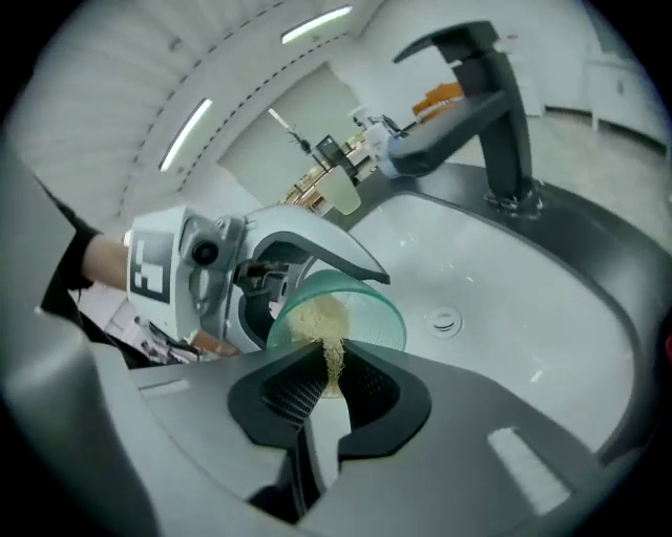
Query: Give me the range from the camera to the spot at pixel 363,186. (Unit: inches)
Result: Looks like 16.6 inches.
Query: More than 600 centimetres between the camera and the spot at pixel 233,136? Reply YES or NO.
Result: NO
